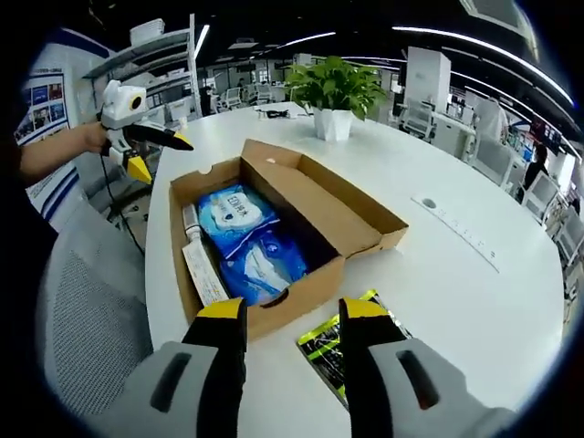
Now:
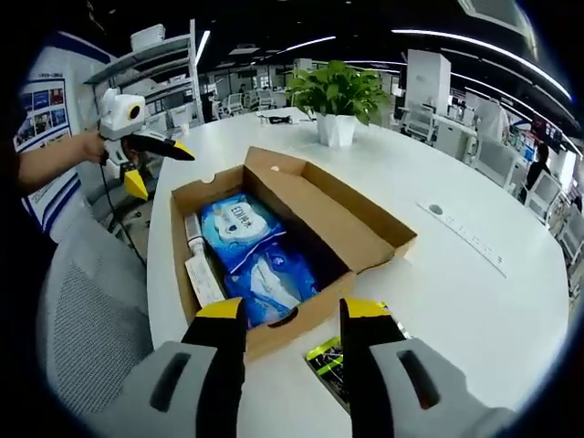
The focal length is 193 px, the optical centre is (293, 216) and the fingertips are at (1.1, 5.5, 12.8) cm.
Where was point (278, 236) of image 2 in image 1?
[272, 224]
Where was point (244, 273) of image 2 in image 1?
[239, 258]
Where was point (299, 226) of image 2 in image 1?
[292, 214]
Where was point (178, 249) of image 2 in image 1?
[176, 237]
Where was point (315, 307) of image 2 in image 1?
[304, 290]
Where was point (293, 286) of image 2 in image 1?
[285, 272]
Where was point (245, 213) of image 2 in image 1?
[240, 202]
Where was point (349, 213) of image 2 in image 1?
[344, 206]
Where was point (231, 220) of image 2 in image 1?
[227, 209]
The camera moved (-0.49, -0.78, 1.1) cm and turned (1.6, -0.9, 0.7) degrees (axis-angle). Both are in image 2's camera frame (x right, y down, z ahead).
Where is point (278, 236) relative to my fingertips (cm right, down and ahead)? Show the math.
In image 1: (272, 224)
Lens distortion: small
With the camera's turn undone = (272, 224) rotated by (-1.6, 0.9, -0.7) degrees = (275, 230)
Parallax in y = 230 - 236 = -6 px, too small to triangulate
Depth ≈ 25.6 cm
Right of the camera = (x - centre x) × depth / focal length = (278 - 293) × 25.6 / 193 = -2.0 cm
Down from the camera = (y - centre y) × depth / focal length = (236 - 216) × 25.6 / 193 = 2.7 cm
From the fingertips = (right, down, depth) - fingertips = (-2.0, 2.7, 25.6) - (1.1, 5.5, 12.8) = (-3.1, -2.8, 12.8) cm
Is that point where the fingertips would close? no
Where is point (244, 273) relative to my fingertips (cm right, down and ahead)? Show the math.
In image 1: (239, 258)
Lens distortion: small
With the camera's turn undone = (239, 258) rotated by (-1.6, 0.9, -0.7) degrees = (242, 264)
Parallax in y = 264 - 273 = -9 px, too small to triangulate
Depth ≈ 21.2 cm
Right of the camera ≈ -5.7 cm
Down from the camera ≈ 6.6 cm
From the fingertips = (right, down, depth) - fingertips = (-5.7, 6.6, 21.2) - (1.1, 5.5, 12.8) = (-6.8, 1.1, 8.4) cm
Is that point where the fingertips would close? no
